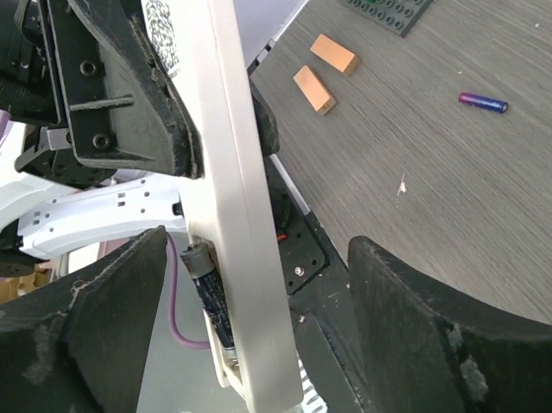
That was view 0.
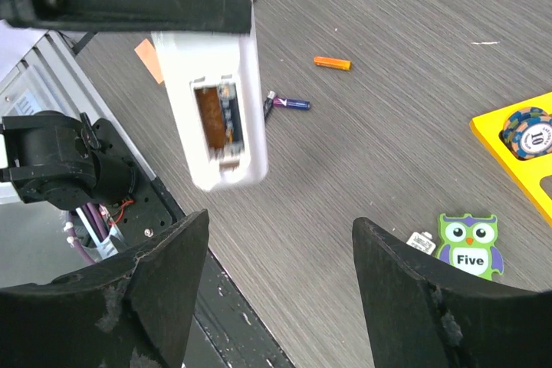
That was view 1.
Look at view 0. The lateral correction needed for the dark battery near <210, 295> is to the left.
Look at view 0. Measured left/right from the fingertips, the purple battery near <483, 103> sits 20 centimeters to the right.
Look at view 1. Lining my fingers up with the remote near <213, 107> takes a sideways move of 4 centimeters to the left.
